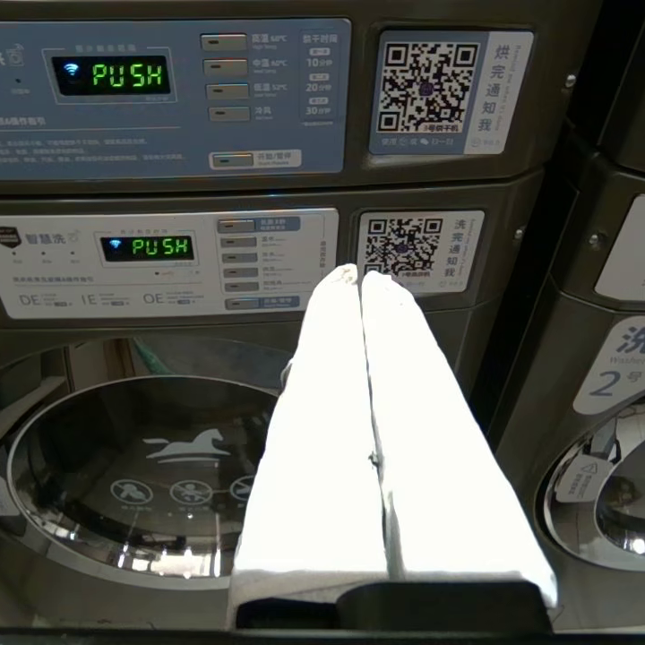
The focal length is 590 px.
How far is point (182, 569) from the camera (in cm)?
88.4
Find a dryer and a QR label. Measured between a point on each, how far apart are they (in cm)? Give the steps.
Dryer: pixel (59, 186), depth ≈ 42.6 cm
QR label: pixel (430, 68), depth ≈ 39.0 cm
Difference in the image plane ≈ 27.0 cm
Depth difference = 42.6 - 39.0 = 3.6 cm
Total distance = √(difference in the image plane² + depth difference²) = √(27.0² + 3.6²) = 27.2 cm
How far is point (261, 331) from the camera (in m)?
0.544
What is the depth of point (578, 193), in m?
0.522
